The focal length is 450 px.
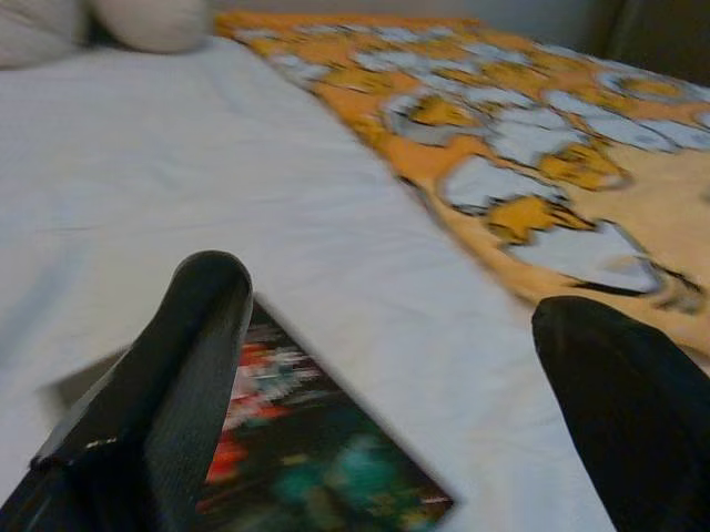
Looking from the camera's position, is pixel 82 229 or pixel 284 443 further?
pixel 82 229

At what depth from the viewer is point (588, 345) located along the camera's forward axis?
0.267 ft

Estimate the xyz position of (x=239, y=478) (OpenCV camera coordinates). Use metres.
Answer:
(-0.059, 0.105, 0.224)

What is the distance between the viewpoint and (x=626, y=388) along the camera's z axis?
71mm

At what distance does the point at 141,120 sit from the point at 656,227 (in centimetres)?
60.9

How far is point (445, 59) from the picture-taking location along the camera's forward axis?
35.68 inches

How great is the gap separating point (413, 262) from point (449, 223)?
0.235 feet

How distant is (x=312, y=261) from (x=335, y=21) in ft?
2.982

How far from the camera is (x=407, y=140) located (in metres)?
0.570

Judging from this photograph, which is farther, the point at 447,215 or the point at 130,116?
the point at 130,116

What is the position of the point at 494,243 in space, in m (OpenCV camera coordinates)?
(0.122, -0.021, 0.406)

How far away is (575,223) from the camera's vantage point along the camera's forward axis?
441 mm

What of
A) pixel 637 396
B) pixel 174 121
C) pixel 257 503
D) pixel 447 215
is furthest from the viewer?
pixel 174 121

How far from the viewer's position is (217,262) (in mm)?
93

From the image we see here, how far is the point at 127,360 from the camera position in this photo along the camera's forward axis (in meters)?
0.065

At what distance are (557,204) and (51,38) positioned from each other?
85.0 cm

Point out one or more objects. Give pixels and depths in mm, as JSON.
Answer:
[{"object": "book", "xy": [311, 466], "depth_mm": 231}]

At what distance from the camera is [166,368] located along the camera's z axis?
62 mm
